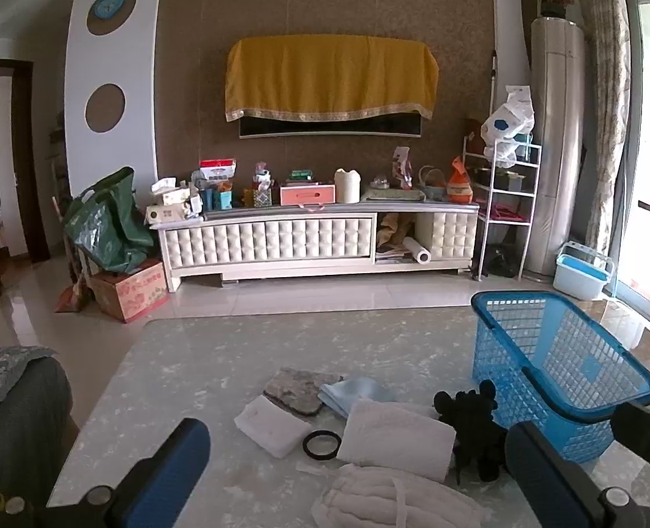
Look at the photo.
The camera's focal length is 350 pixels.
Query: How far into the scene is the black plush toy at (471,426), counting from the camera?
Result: 33.1 centimetres.
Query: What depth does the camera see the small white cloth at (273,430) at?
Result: 39.8 centimetres.
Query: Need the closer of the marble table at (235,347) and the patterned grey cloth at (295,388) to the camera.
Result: The patterned grey cloth.
